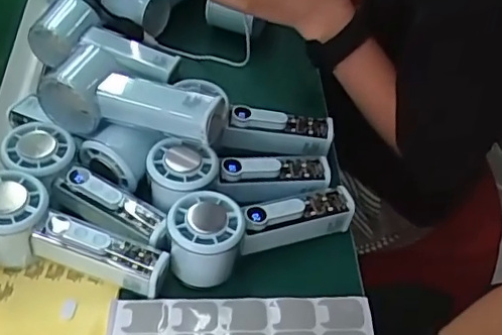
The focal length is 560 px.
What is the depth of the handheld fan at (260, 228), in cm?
44.5
